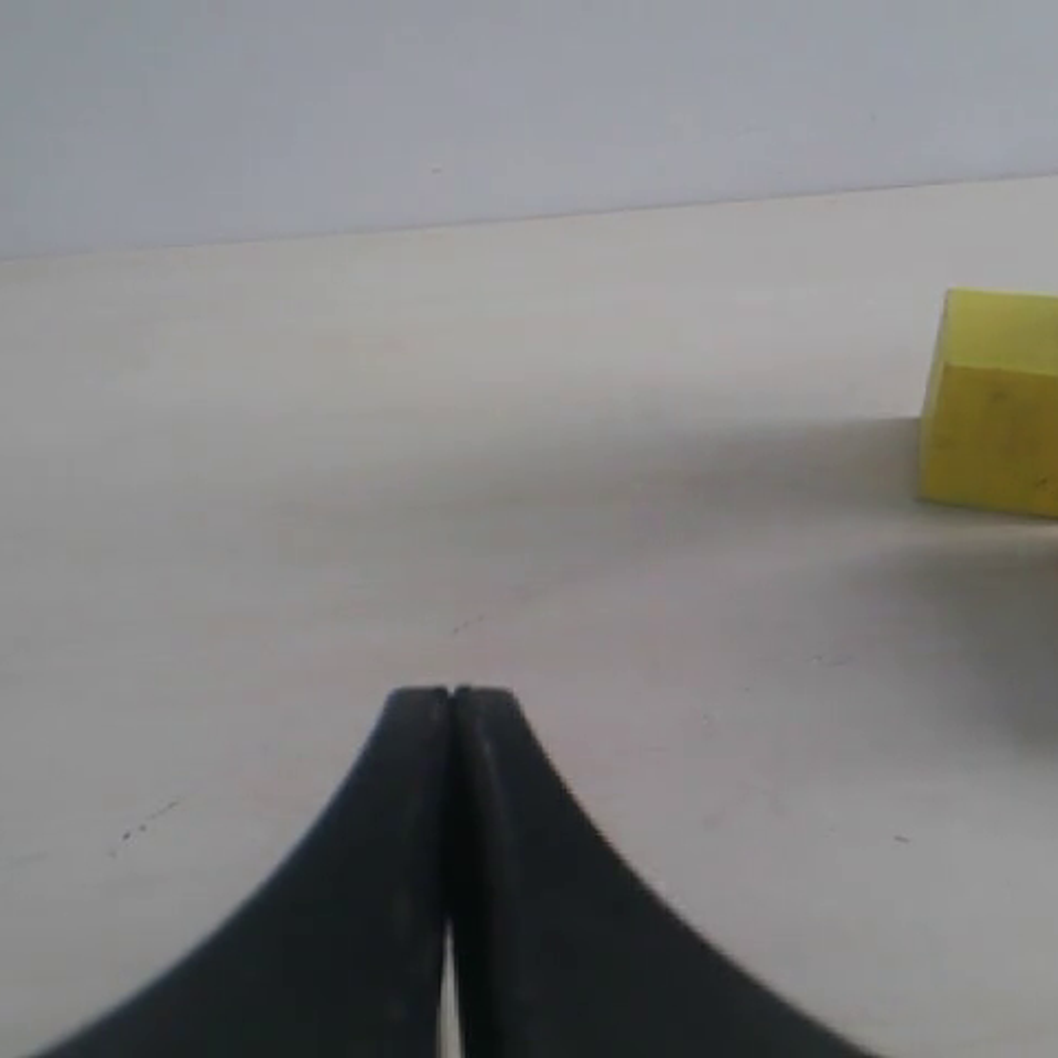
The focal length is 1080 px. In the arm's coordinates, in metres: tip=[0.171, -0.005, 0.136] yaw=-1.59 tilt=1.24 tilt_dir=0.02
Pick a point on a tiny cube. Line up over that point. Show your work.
Tiny cube: pixel (1034, 380)
Spot straight below the gripper: below the picture
Gap right in the picture: about 0.183 m
Gap up in the picture: about 0.235 m
Picture right, in the arm's axes = (cos(yaw), sin(yaw)) = (cos(-1.59), sin(-1.59)) = (-0.019, -1.000)
Picture up, in the arm's axes = (-sin(yaw), cos(yaw)) = (1.000, -0.019)
Move = gap right * picture right + gap up * picture up = 0.183 * (-0.019, -1.000) + 0.235 * (1.000, -0.019) = (0.232, -0.187) m
New position = tip + move = (0.171, -0.005) + (0.232, -0.187) = (0.403, -0.192) m
Length of the move = sqrt(0.232^2 + (-0.187)^2) = 0.298 m
Lined up before the move (within 0.02 m)? 0.298 >= 0.02, so no
